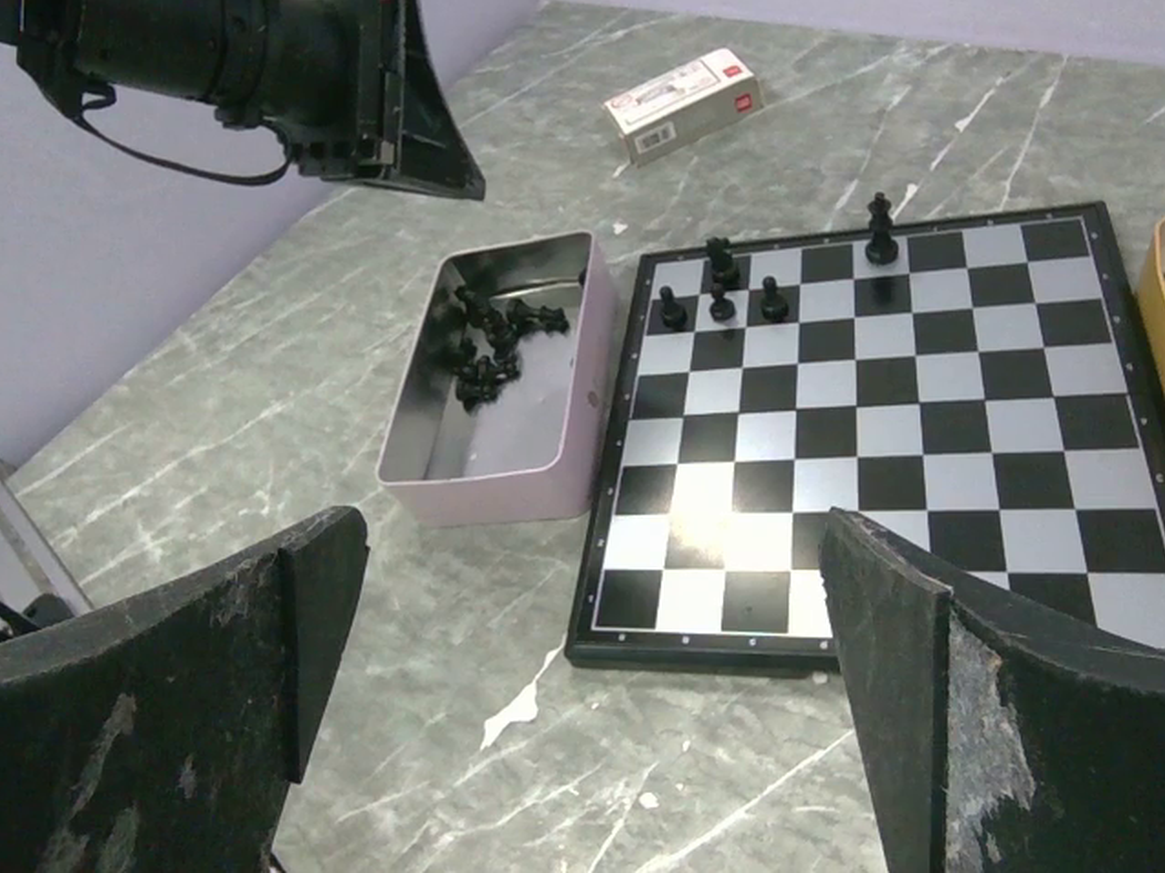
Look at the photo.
The real-world width of the white box located at 700,97 is close to 57 mm.
The range from the camera to the white box located at 700,97 is 607 mm.
Measured along its longest side, the white box located at 700,97 is about 112 mm.
distance from the white box located at 700,97 to the board located at 943,406 is roughly 332 mm
Given the board located at 943,406 and the black pawn located at 672,311, the farther one from the lens is the black pawn.
